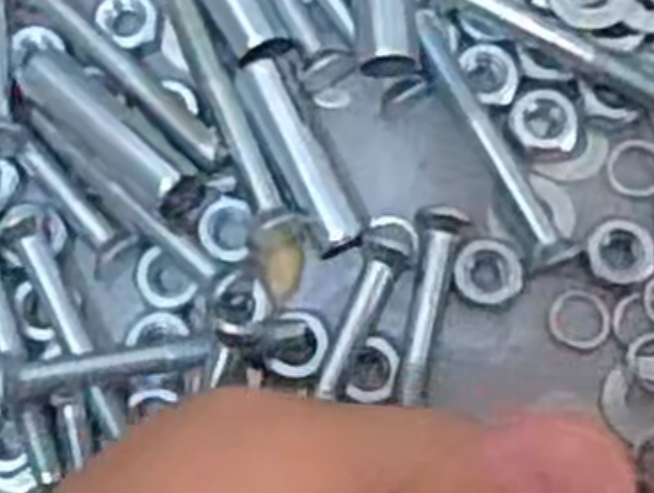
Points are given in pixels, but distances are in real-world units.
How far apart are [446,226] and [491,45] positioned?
3.8 centimetres

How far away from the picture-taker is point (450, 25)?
0.841 feet

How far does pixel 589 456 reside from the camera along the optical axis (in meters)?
0.159

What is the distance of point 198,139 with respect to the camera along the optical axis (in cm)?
24.1

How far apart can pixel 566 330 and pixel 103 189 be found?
9.1 cm

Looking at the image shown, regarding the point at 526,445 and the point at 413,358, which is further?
the point at 413,358

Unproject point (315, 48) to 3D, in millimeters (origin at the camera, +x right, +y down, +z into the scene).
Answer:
(-2, -39, 252)

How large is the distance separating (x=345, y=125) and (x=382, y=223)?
21 millimetres

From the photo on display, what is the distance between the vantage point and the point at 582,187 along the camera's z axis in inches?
10.06

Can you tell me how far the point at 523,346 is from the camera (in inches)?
9.73

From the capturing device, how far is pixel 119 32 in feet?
0.841

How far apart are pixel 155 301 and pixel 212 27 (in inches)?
2.13

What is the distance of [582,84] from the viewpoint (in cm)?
25.4

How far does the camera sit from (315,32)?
0.830 feet

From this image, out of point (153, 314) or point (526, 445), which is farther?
point (153, 314)

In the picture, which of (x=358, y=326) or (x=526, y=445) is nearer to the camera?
(x=526, y=445)

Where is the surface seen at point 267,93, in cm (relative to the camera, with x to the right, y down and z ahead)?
(-1.1, -2.9, 24.7)

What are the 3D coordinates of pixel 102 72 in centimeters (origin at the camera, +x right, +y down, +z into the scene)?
(-4.4, -3.4, 24.8)

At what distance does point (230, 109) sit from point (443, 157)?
0.144ft

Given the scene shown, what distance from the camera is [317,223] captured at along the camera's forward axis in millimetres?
244
